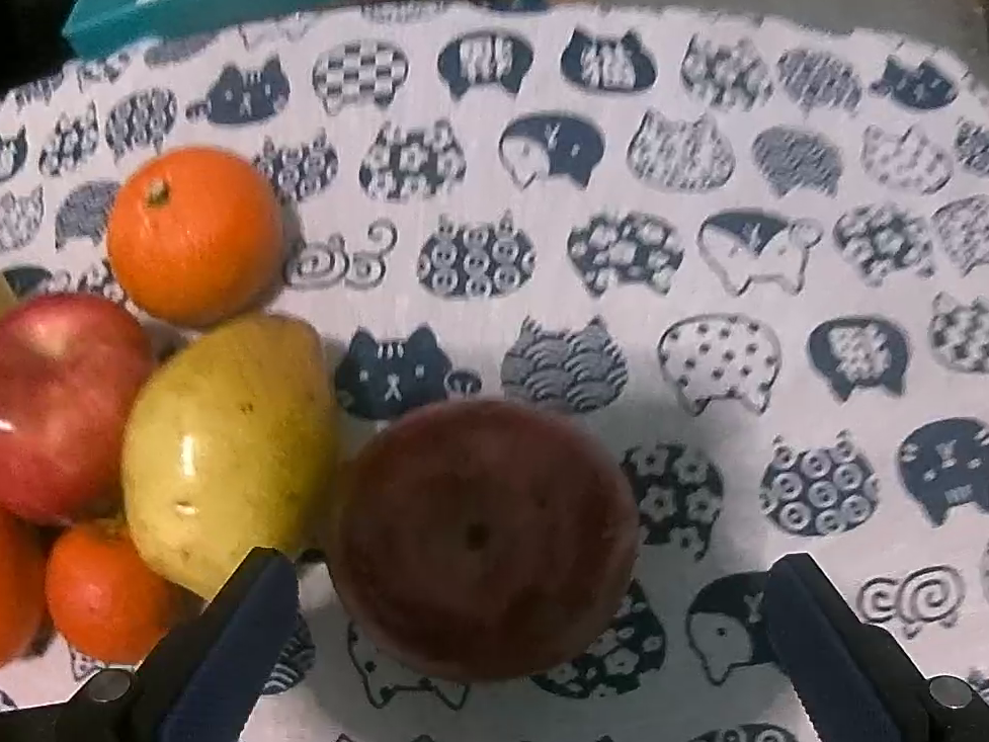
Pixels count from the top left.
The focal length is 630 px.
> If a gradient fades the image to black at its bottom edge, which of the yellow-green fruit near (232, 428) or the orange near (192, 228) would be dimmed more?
the yellow-green fruit
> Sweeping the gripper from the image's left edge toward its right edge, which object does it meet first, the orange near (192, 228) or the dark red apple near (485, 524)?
the orange
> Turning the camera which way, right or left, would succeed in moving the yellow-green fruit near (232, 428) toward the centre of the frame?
left
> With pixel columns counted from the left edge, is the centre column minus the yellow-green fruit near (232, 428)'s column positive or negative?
positive
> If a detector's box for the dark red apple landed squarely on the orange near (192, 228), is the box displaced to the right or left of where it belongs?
left
